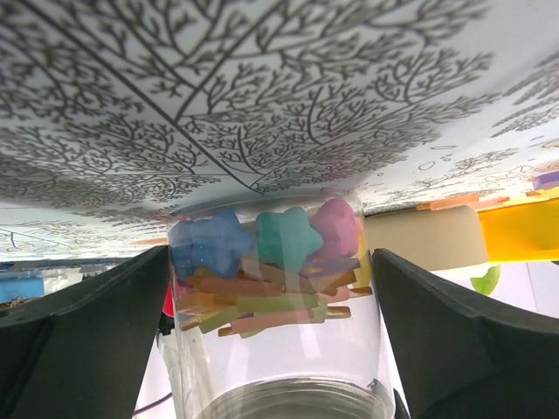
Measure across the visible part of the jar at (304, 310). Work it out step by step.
True size: about 7.9 cm
Edge pixels: (175, 322), (376, 304)
Size in pixels = sqrt((376 - 175)^2 + (322 - 304)^2) = 202 px
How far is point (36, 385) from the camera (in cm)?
6.7
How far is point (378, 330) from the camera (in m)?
0.136
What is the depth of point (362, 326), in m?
0.127
